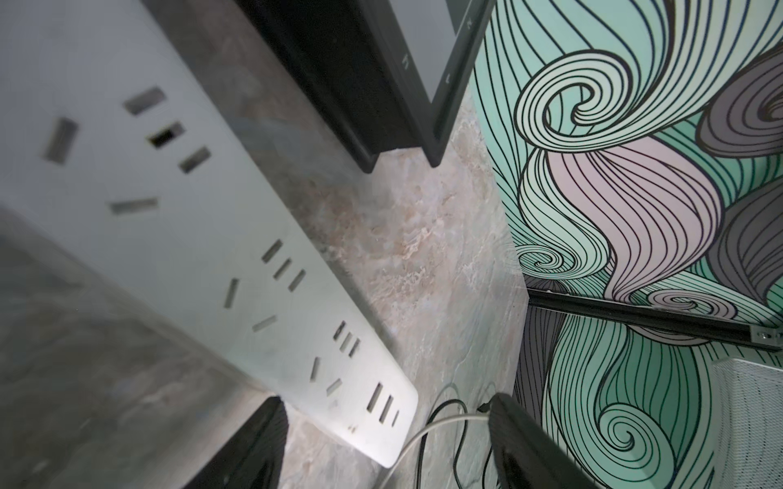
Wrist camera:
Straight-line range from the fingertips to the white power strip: 7.4 cm.
